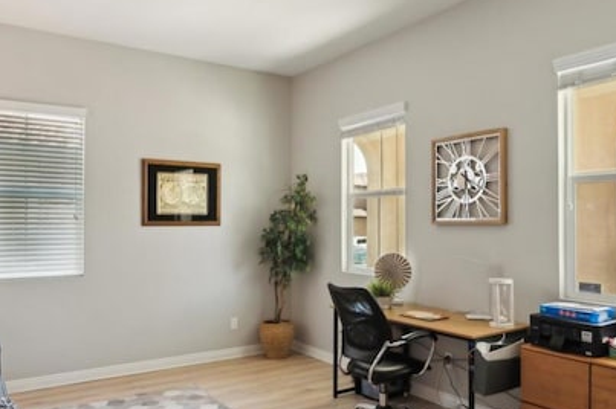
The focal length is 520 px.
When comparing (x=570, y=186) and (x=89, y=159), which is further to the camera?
(x=89, y=159)

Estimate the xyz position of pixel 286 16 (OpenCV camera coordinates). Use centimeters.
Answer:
(-16, -140, 393)

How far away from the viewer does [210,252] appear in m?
5.01

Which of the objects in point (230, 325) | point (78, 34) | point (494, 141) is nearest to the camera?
point (494, 141)

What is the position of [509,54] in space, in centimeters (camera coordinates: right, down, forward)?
(128, -96, 337)

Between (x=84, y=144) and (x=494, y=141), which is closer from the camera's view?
(x=494, y=141)

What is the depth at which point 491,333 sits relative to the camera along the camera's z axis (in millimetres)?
2955

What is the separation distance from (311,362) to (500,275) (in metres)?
2.21

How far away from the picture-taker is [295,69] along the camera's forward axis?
17.4 feet

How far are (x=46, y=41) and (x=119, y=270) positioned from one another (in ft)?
6.44

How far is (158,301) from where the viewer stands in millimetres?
4695

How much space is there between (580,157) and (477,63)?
96 centimetres

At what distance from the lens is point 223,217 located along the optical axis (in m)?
5.10

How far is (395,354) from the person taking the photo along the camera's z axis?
341 cm

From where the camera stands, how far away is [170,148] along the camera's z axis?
190 inches

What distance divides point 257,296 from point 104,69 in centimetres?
254

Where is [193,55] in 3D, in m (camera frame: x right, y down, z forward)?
(-1.05, -1.37, 4.85)

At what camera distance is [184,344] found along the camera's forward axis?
4821 mm

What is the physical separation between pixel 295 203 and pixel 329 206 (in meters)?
0.35

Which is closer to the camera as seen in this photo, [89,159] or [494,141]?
[494,141]

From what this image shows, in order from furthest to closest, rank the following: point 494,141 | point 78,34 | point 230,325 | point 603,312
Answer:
point 230,325, point 78,34, point 494,141, point 603,312

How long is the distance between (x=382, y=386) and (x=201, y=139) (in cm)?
291

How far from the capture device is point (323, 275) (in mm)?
5066
